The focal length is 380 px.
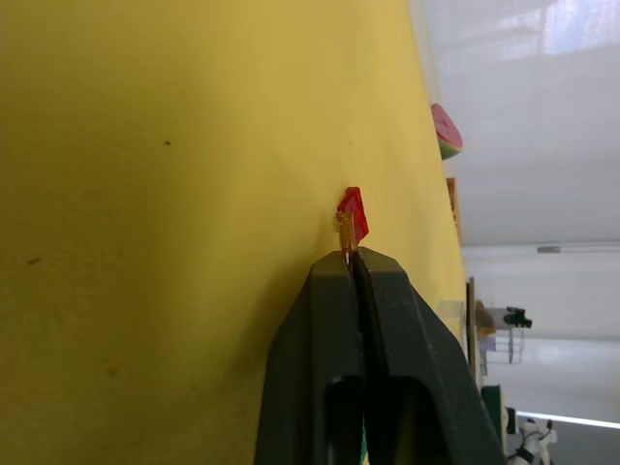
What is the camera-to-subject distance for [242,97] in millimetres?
84

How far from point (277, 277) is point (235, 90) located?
43mm

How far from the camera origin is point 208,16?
76mm

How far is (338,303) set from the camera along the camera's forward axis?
0.068 metres

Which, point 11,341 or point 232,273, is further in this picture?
point 232,273

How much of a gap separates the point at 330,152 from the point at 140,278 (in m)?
0.077

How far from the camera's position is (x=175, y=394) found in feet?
0.213

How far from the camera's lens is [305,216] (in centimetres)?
10.5

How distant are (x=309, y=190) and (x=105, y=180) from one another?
0.193 feet

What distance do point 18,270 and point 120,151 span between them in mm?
22

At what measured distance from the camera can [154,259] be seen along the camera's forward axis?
0.209 ft

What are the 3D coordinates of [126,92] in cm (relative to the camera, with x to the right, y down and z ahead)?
(-3.0, -2.3, 6.1)

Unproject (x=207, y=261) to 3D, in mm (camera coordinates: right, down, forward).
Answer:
(-19, 6, 72)

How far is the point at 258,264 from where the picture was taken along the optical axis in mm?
84

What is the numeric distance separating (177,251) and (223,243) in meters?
0.011

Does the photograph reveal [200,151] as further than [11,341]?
Yes

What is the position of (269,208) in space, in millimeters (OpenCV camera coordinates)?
(-10, -5, 90)

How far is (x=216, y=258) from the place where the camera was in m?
0.074

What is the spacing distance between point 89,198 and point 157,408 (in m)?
0.036

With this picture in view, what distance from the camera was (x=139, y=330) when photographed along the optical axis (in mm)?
61
